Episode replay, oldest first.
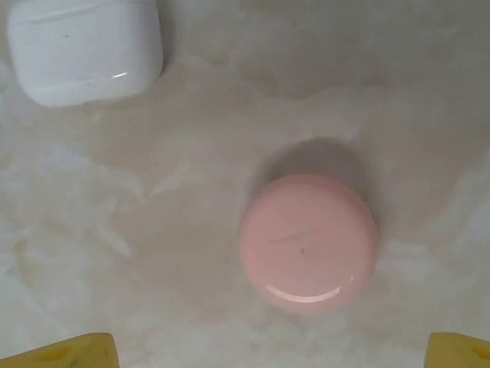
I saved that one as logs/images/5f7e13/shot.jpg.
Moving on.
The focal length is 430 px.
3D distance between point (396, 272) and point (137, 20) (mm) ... 130
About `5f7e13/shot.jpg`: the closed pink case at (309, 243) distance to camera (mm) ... 143
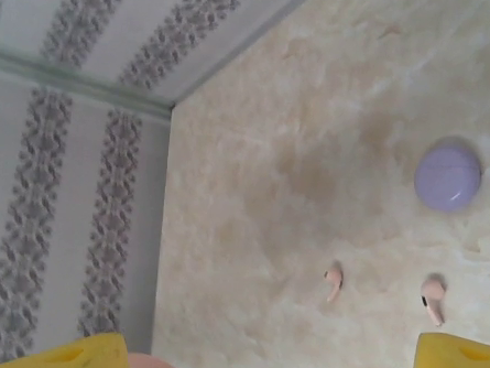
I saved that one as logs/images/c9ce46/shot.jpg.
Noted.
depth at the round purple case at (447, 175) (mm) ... 306
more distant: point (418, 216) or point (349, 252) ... point (349, 252)
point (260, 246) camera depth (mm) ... 518
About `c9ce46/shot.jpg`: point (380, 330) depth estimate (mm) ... 353
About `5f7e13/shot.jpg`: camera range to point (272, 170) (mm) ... 165
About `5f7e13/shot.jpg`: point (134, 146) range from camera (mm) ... 180
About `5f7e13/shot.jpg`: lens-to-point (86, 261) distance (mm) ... 189
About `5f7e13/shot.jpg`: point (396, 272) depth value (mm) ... 156
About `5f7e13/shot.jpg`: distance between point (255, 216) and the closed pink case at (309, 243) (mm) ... 20
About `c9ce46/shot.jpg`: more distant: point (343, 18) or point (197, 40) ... point (197, 40)
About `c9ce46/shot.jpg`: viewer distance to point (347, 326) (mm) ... 383
